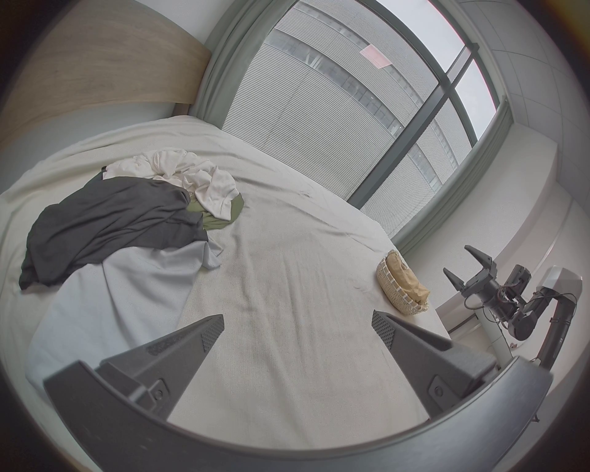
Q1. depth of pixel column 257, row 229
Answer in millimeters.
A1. 403mm

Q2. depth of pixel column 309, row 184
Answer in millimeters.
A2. 1036mm

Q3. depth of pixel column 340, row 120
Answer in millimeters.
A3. 1072mm

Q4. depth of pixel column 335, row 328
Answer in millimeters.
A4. 308mm

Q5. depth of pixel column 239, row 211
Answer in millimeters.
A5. 408mm

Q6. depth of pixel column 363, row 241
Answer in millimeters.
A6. 789mm

